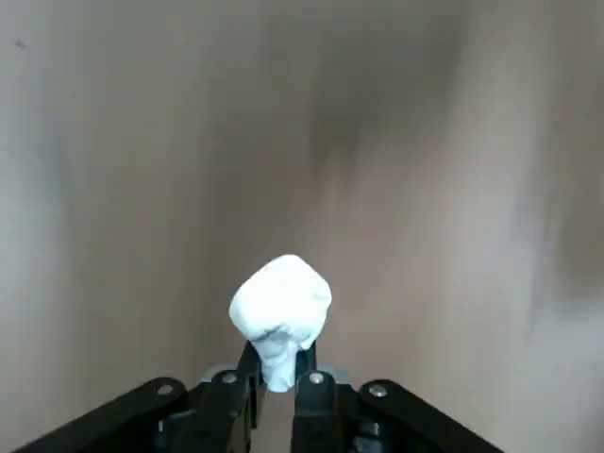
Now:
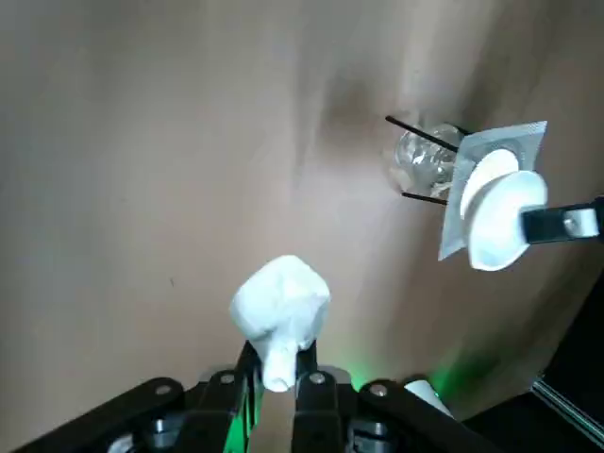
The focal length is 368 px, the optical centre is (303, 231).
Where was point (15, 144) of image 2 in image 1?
hidden
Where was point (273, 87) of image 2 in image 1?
[515, 253]
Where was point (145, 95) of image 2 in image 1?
[405, 279]
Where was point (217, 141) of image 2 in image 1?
[460, 309]
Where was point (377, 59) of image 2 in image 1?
out of view
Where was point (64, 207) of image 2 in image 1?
hidden
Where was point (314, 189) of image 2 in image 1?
[544, 342]
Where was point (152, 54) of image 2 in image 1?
[415, 243]
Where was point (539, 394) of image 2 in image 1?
out of view
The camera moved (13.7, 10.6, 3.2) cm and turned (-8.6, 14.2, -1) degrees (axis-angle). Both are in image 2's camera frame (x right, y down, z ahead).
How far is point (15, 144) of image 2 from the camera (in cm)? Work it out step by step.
Same point in image 1: hidden, so can't triangulate
Estimated depth: about 27.6 cm
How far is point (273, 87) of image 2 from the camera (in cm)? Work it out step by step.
Same point in image 1: (515, 253)
Lens distortion: small
With the camera's turn undone = (515, 253) rotated by (8.6, -14.2, 1) degrees = (407, 201)
Shift in x = 407 - 273 = 134 px
Pixels from centre = 407 - 303 = 104 px
Depth = (focal length * move right - pixels from centre * move ahead) / shift = (368 * 13.7 - 104 * 3.2) / 134 = (5041.6 - 332.8) / 134 = 4708.8 / 134 = 35.1 cm
